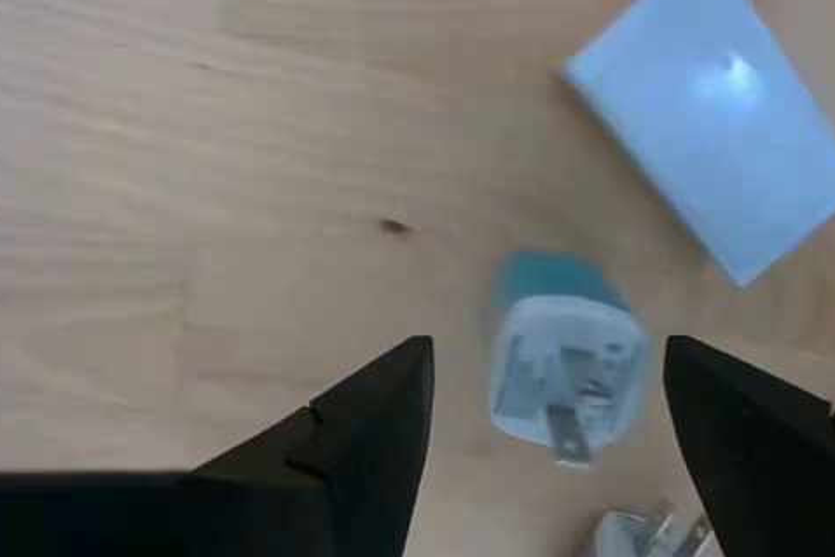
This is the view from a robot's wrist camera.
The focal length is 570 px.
In image coordinates where y increases downward, which object has the smaller y value: the pale blue block at pixel (713, 110) or the purple plug at pixel (640, 538)?
the pale blue block
Which direction should the pale blue block at pixel (713, 110) be pushed, away from the camera or toward the camera, so it ends up the same distance from the lens as the purple plug at pixel (640, 538)?
away from the camera
A robot ignoring depth compares the image sizes of the purple plug at pixel (640, 538) and the pale blue block at pixel (713, 110). Would it underestimate or overestimate the true size of the purple plug at pixel (640, 538) relative to the pale blue block at pixel (713, 110)?
underestimate
